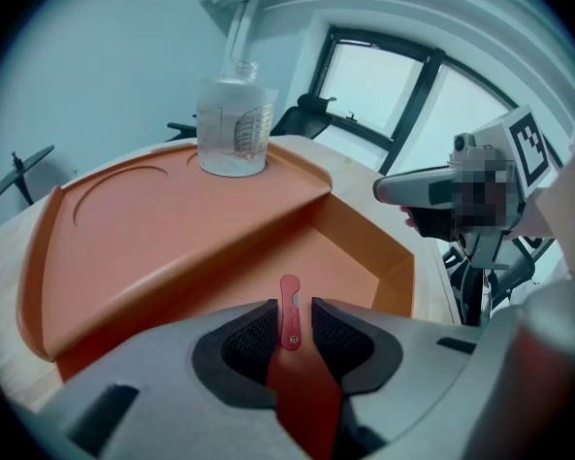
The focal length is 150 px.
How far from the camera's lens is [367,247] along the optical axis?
0.152 metres

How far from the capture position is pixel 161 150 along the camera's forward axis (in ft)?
0.363

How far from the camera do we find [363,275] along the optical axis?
155 millimetres

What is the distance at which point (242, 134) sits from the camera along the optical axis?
91 mm

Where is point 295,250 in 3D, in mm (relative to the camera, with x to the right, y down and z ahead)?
(8, 22, 155)

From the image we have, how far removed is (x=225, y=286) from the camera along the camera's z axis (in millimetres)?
109

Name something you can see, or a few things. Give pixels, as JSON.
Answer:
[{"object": "red strip", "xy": [290, 304]}]

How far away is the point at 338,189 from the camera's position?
0.322 metres

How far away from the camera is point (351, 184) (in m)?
0.372

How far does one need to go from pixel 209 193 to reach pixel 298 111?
1230 millimetres

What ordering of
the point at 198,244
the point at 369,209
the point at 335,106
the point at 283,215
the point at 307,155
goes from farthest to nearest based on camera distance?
the point at 335,106
the point at 307,155
the point at 369,209
the point at 283,215
the point at 198,244

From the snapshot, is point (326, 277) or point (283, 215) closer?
point (283, 215)

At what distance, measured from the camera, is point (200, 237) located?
0.070 meters

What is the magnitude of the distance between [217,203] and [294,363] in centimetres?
14.2

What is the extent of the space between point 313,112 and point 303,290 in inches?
45.14

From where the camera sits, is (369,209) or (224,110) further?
(369,209)

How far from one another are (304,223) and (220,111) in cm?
14.7

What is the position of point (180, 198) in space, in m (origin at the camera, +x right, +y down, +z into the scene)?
(-0.070, -0.020, 0.083)
